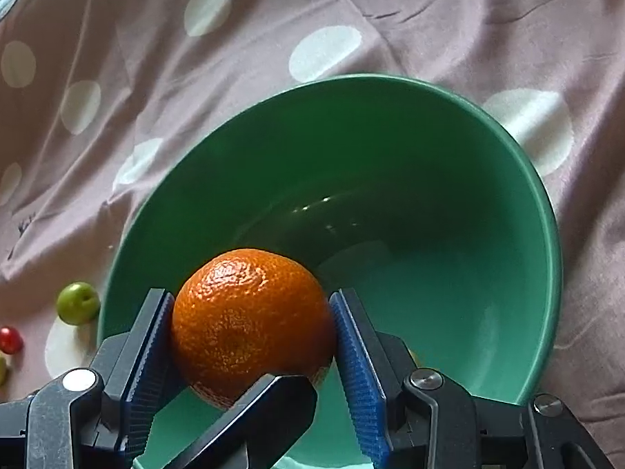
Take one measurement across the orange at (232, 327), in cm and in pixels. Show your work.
True span ≈ 4.0 cm
Endpoints: (173, 344), (328, 302)
Span in pixels = √((328 - 173)² + (344 - 302)²) = 161 px
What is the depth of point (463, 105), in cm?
15.3
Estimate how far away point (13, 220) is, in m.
0.51
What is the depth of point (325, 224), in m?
0.25
